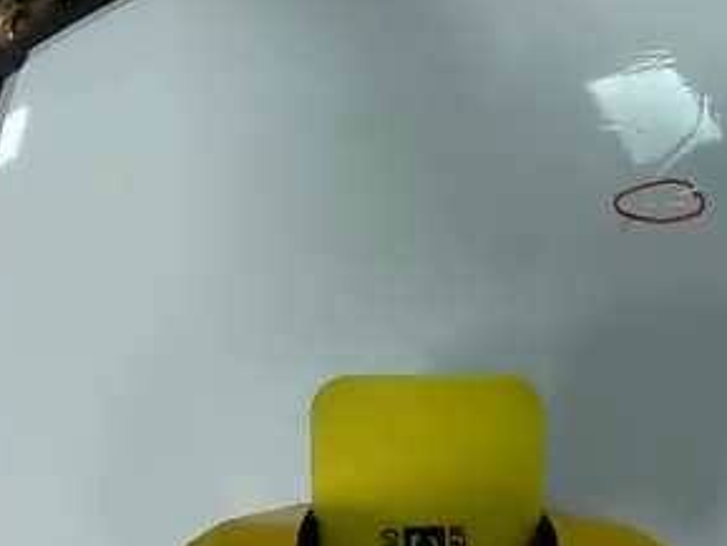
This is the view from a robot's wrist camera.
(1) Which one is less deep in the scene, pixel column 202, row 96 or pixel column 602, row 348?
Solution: pixel column 602, row 348
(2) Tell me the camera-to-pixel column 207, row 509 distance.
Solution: 0.178 m
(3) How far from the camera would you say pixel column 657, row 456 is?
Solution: 0.152 m
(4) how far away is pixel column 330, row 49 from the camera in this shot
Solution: 0.266 m
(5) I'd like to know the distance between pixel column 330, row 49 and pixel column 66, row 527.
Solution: 0.265 m
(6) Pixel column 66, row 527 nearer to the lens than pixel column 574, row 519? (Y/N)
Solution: N
